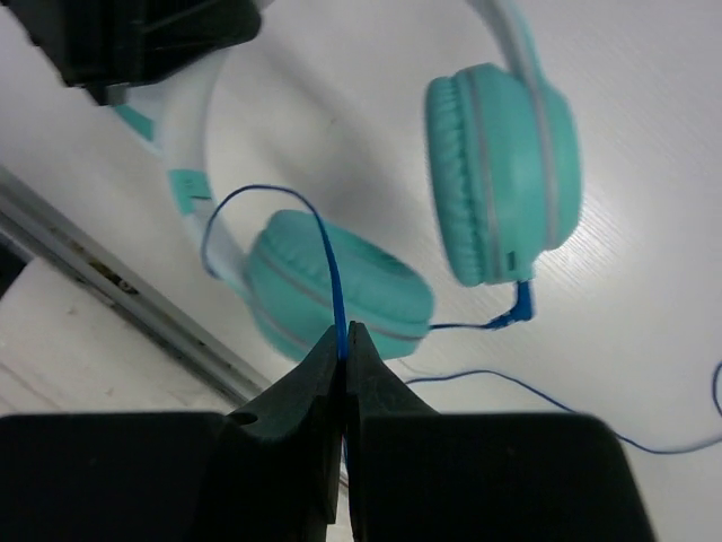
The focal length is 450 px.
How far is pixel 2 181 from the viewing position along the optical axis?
1.095 feet

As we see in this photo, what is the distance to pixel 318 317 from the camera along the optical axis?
187mm

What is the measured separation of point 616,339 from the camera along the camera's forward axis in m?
0.359

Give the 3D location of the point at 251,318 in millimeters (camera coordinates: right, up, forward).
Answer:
(-88, -35, 350)

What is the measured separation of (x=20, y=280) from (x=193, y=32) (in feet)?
0.890

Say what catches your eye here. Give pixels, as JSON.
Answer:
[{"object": "thin blue cable", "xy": [335, 282]}]

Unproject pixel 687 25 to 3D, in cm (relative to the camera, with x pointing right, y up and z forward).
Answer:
(24.5, 18.8, 33.4)

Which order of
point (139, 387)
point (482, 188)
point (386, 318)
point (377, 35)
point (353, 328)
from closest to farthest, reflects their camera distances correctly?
point (353, 328)
point (482, 188)
point (386, 318)
point (377, 35)
point (139, 387)

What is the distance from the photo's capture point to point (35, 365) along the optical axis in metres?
0.348

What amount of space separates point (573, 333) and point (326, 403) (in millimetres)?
326

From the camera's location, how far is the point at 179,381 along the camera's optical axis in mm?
351

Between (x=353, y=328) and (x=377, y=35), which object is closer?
(x=353, y=328)

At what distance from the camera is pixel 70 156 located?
333mm

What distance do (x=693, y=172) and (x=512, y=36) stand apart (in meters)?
0.267

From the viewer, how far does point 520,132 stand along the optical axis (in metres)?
0.166

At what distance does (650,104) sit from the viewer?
340 millimetres

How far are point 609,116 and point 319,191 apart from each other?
0.230 meters
